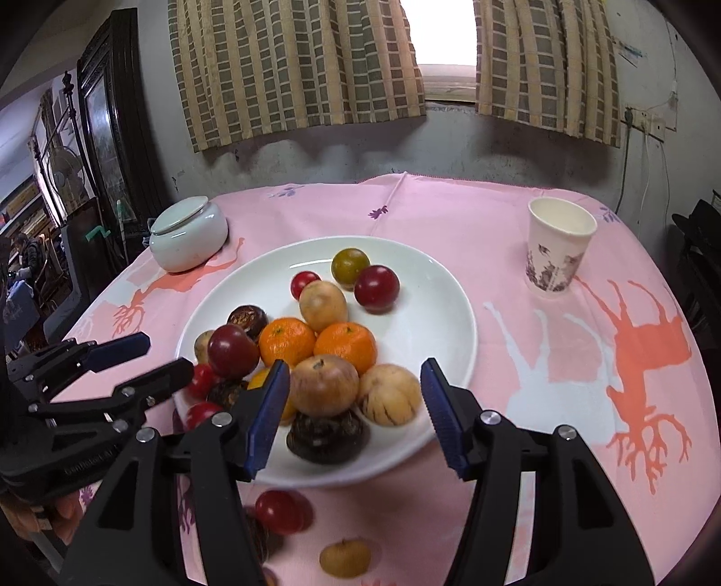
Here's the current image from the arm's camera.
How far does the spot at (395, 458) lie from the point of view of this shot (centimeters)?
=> 12.8 centimeters
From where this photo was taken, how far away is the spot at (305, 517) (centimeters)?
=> 13.1 centimeters
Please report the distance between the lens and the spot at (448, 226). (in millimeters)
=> 335 millimeters
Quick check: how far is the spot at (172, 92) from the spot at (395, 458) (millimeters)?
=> 1473 millimeters
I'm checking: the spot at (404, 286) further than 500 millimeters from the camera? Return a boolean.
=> false
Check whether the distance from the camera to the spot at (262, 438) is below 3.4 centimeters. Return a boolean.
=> false
